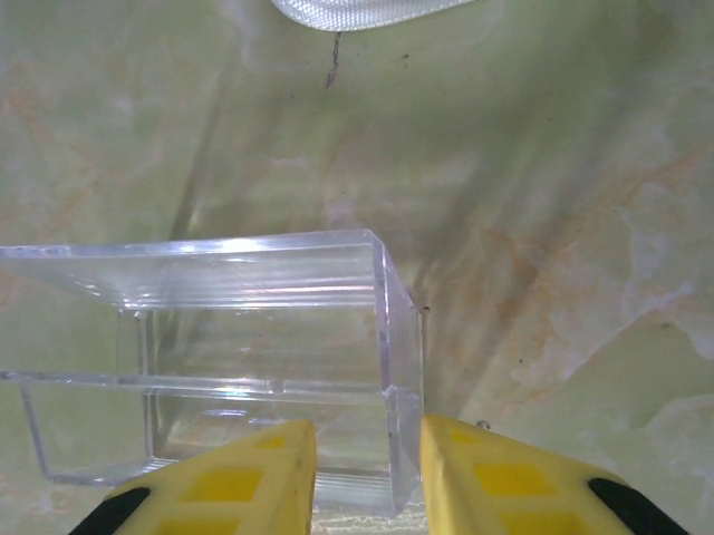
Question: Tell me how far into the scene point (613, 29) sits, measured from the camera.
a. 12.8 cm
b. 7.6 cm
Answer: a.

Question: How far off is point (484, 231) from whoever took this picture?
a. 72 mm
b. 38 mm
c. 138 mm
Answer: c.

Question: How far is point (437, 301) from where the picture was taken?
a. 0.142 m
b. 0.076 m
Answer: a.

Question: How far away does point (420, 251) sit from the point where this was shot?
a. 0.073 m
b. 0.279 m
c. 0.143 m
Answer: c.

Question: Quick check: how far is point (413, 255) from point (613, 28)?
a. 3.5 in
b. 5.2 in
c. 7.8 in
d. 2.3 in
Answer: a.

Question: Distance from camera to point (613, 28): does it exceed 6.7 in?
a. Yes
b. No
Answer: b.

